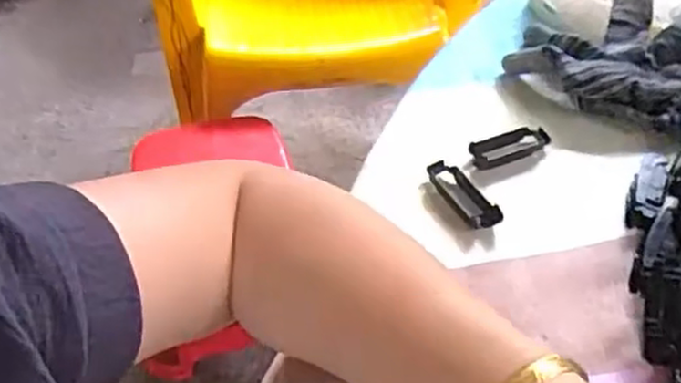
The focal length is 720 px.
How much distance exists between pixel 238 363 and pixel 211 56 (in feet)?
1.731

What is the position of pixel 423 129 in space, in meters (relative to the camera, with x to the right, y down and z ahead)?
(0.052, -0.039, 0.449)

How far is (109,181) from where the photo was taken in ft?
1.110

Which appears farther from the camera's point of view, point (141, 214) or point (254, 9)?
point (254, 9)

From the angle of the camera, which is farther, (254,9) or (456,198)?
(254,9)

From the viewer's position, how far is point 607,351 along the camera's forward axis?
1.123ft

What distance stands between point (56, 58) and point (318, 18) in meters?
0.999

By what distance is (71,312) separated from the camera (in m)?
0.264

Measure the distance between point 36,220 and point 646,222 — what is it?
29.7 centimetres

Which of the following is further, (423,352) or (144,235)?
(144,235)

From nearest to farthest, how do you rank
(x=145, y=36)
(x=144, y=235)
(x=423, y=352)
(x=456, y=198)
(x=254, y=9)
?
(x=423, y=352), (x=144, y=235), (x=456, y=198), (x=254, y=9), (x=145, y=36)

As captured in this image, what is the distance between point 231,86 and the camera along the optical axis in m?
1.304

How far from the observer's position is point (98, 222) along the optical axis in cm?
28.9

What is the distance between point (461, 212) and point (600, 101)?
124 millimetres

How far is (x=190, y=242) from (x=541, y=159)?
218 mm

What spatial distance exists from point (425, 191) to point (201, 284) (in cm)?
14.8

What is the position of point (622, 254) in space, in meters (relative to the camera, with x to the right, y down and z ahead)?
(0.148, 0.033, 0.381)

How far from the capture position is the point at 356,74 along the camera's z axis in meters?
1.233

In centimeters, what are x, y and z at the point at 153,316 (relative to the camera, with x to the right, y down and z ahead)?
(-8.6, 5.7, 33.5)

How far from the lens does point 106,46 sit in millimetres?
2057

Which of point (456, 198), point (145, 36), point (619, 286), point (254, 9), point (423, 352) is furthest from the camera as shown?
point (145, 36)

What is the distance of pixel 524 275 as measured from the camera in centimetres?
37.2

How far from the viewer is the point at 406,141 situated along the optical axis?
44.3 centimetres
